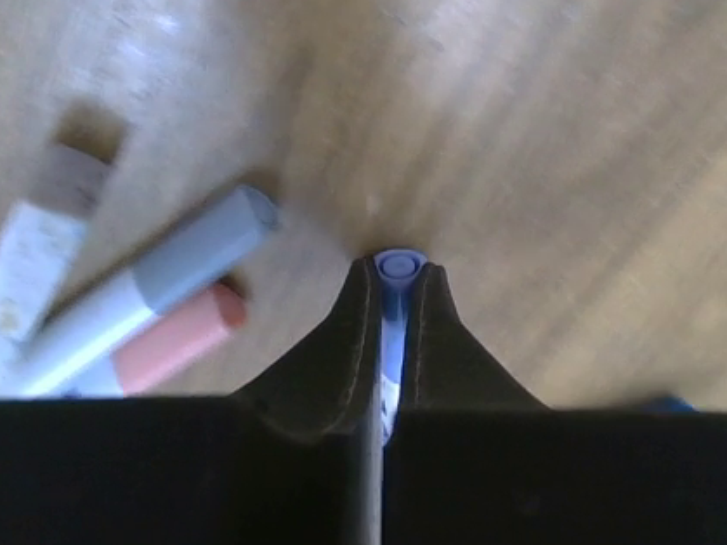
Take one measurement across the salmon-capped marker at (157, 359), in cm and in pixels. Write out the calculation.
Real size ≈ 1.1 cm
Endpoints: (140, 334), (169, 377)
Size in pixels = √((169 - 140)² + (377 - 334)²) = 52 px
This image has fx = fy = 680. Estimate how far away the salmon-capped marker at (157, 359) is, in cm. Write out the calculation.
Distance = focal length × real size / size in pixels = 680 × 1.1 / 52 = 14.4 cm
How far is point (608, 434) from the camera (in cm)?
3.3
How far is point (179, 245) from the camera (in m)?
0.134
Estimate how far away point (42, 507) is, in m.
0.031
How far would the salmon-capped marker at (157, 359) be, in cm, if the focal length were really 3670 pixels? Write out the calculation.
Distance = focal length × real size / size in pixels = 3670 × 1.1 / 52 = 77.6 cm
